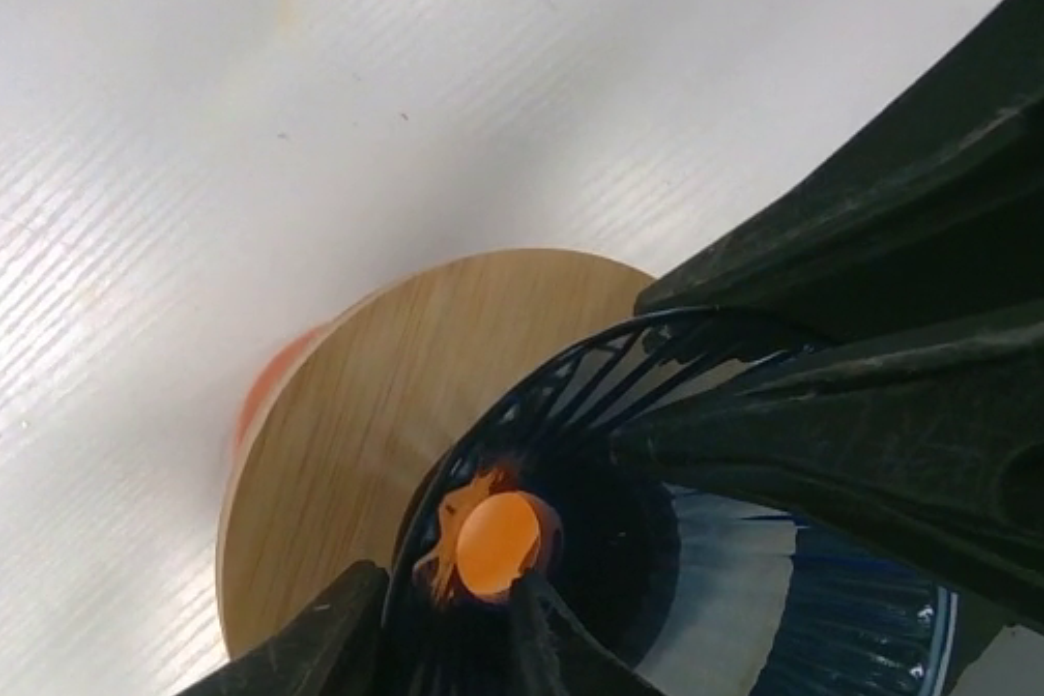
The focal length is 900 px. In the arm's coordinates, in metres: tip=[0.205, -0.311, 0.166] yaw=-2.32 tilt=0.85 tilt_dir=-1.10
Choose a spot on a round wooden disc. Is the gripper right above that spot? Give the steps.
Round wooden disc: at (440, 340)
Where the gripper would land: (298, 481)
Error right in the picture: about 0.003 m
Error up in the picture: about 0.040 m
Picture right, in the arm's axes = (cos(yaw), sin(yaw)) = (cos(-2.32), sin(-2.32)) = (-0.681, -0.732)
Picture up, in the arm's axes = (-sin(yaw), cos(yaw)) = (0.732, -0.681)
Move = error right * picture right + error up * picture up = 0.003 * (-0.681, -0.732) + 0.040 * (0.732, -0.681) = (0.027, -0.029) m
Goal = tip + move = (0.205, -0.311) + (0.027, -0.029) = (0.232, -0.340) m
Length of the move = sqrt(0.027^2 + (-0.029)^2) = 0.040 m
Lined up (within 0.02 m)? 0.040 >= 0.02, so no
